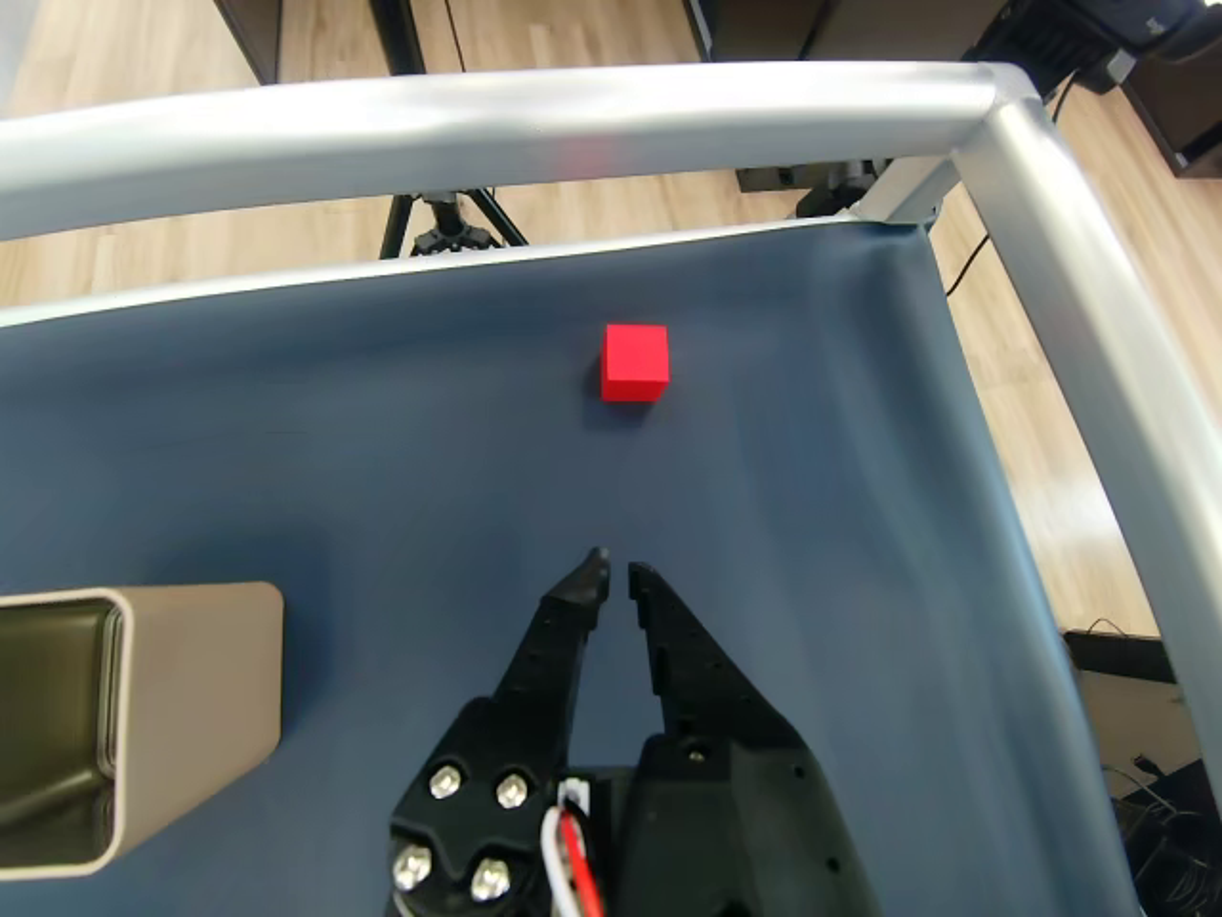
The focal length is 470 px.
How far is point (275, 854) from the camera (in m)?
0.20
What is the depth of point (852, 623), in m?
0.25
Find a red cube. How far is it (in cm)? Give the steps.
Location: (634, 352)
Edge pixels: (635, 325), (635, 402)
Apparent size = 402 − 325 = 77 px
Physical size ≈ 3.9 cm
Distance from the camera = focal length × physical size / apparent size = 470 × 3.9 / 77 = 23.8 cm
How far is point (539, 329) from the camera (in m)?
0.26
